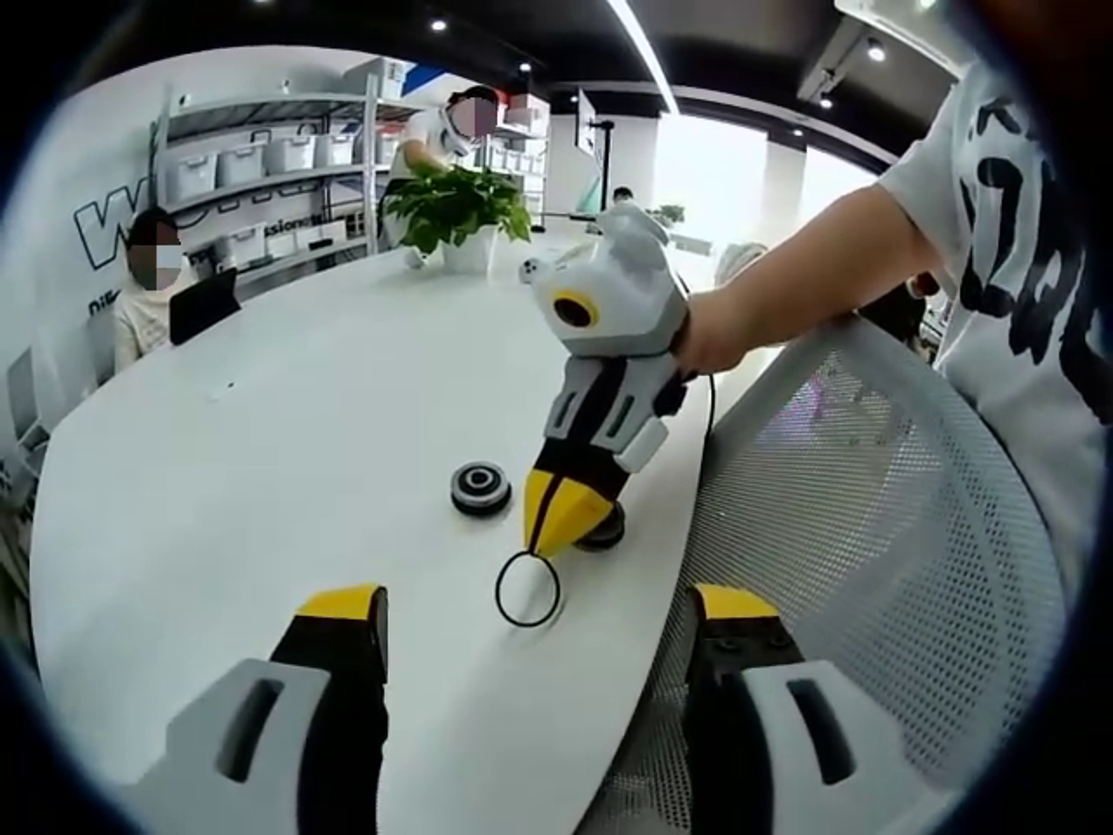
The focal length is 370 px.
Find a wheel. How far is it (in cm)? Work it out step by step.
Location: (484, 487)
Edge pixels: (451, 488), (510, 488)
Span in the image = 510 − 451 = 59 px
Actual span ≈ 4.2 cm
Distance = focal length × actual span ÷ span in the image = 370 × 4.2 ÷ 59 = 26.3 cm
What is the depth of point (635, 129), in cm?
394.9
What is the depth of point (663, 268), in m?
0.178
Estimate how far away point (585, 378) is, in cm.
23.2
